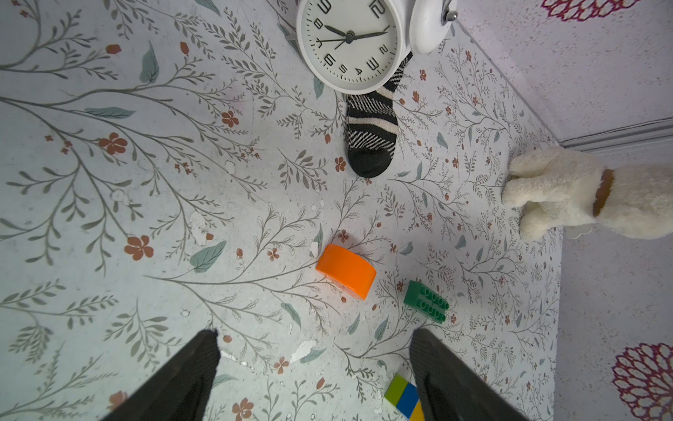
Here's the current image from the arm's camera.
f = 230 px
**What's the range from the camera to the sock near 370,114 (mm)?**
It's 292mm away.

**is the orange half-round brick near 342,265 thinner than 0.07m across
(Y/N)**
Y

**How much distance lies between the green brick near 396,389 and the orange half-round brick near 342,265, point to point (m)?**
That's roughly 0.179m.

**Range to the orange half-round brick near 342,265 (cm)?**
The orange half-round brick near 342,265 sits about 23.9cm away.

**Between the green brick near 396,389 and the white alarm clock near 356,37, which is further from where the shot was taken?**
Probably the green brick.

